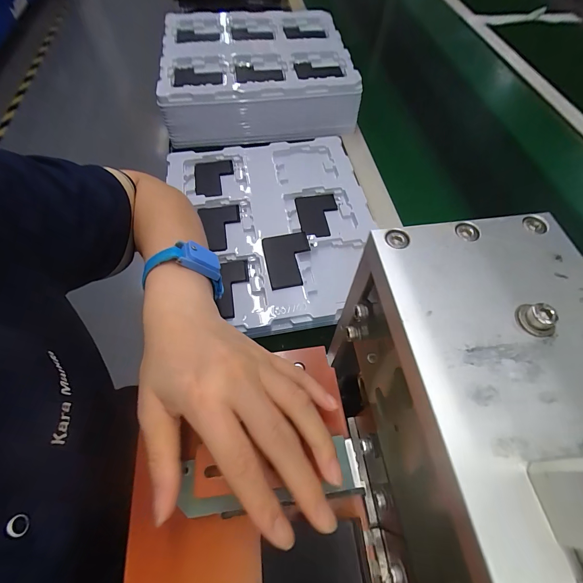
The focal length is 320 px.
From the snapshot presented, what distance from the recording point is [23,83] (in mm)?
2000

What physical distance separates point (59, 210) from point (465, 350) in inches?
11.47

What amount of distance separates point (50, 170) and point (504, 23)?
47.26 inches

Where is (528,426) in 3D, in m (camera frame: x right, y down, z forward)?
(0.069, 0.039, 0.092)

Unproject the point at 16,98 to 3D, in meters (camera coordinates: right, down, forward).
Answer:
(-1.740, -1.219, 1.996)

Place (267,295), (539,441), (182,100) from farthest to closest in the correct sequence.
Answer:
(182,100)
(267,295)
(539,441)

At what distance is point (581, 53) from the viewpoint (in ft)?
3.207

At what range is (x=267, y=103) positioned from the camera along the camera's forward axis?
1.625ft

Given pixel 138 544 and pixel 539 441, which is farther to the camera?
pixel 138 544

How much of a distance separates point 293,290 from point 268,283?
0.031 meters

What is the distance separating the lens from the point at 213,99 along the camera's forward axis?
1.595ft

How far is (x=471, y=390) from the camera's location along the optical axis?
0.315 ft

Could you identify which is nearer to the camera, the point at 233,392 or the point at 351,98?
the point at 233,392

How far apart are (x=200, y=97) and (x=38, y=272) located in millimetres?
385

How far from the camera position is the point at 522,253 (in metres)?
0.124

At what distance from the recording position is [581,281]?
0.380 feet

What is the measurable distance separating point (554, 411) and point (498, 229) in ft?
0.232

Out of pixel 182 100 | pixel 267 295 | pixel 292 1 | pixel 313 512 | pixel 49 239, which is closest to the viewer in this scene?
pixel 313 512

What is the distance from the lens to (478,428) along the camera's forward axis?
0.299ft

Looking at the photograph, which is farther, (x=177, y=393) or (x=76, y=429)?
(x=76, y=429)

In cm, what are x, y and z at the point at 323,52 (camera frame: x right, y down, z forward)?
(5.5, -40.9, 53.8)

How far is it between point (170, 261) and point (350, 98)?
0.423 m

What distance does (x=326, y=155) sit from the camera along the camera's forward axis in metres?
0.512
